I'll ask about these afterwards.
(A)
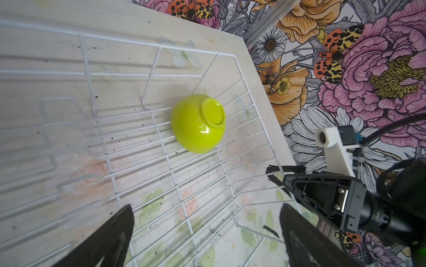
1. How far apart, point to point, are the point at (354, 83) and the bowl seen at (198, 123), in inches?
21 in.
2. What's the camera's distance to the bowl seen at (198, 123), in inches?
10 in.
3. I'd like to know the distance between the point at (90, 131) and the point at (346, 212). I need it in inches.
14 in.
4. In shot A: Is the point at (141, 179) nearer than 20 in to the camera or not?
Yes.
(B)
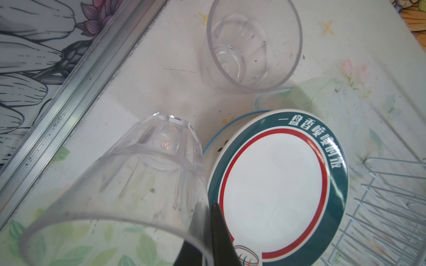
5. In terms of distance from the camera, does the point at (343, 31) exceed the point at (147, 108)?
Yes.
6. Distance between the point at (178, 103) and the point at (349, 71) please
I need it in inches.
11 in.
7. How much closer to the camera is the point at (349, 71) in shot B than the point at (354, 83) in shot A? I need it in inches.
8 in.
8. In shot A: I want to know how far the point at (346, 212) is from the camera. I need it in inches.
7 in.
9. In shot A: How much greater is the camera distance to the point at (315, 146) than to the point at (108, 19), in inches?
11 in.
